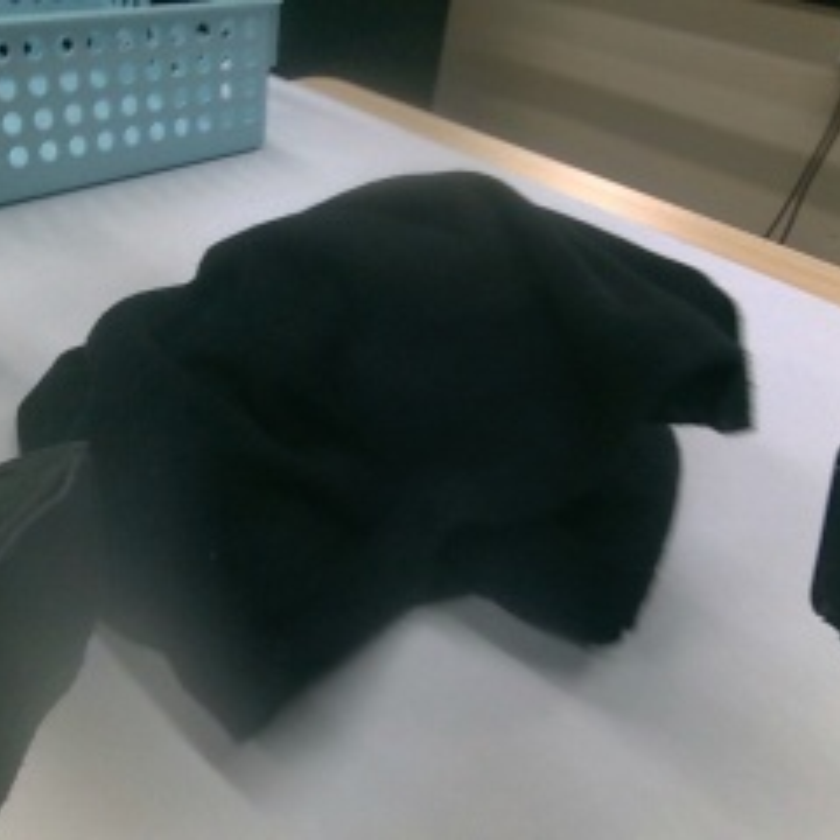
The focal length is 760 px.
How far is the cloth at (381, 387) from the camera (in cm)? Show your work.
True size ~ 11.5 cm
Endpoints: (332, 196), (436, 600)
Apparent size = sqrt((436 - 332)**2 + (600 - 196)**2) = 417 px
Distance = focal length * true size / apparent size = 760 * 11.5 / 417 = 21.0 cm
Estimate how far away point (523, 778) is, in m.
0.169
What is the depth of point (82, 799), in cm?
15.6
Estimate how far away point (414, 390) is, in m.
0.192
